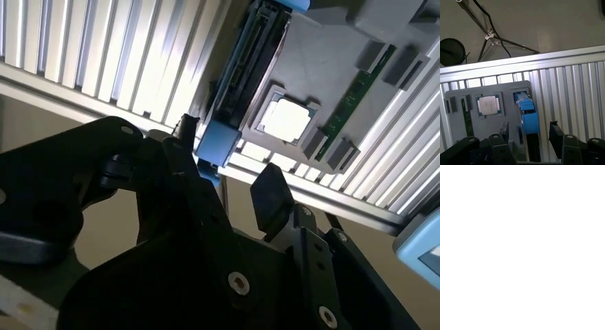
Operator: Judging from the image, how far is the point at x=542, y=79 from the thin green memory strip near x=468, y=118? Tell me briefly.
Robot: Close to 19.8cm.
Operator: So which is further, the thin green memory strip near x=468, y=118 or the point at x=478, y=144? Tell me briefly.
Robot: The thin green memory strip near x=468, y=118 is deeper.
Operator: What depth would a depth sensor at the camera report for the point at x=489, y=58? Tell me briefly.
Robot: Around 108.3cm.
Operator: Next, the distance between the point at x=525, y=71 and the point at x=484, y=67. Tell me briefly.
Robot: Around 10.0cm.
Operator: How far off is the point at x=542, y=79 from whoever took this picture? Tell me briefly.
Robot: Around 33.5cm.
Operator: Find the distance between the point at x=564, y=15 and the camera. Tell me briefly.
Robot: Its depth is about 113.0cm.
Operator: Is it the point at x=484, y=67 or the point at x=463, y=39 that's closer to the camera? Tell me briefly.
Robot: The closer one is the point at x=484, y=67.
Operator: From the camera's point of view, is the point at x=525, y=71 more than 15cm away?
Robot: yes
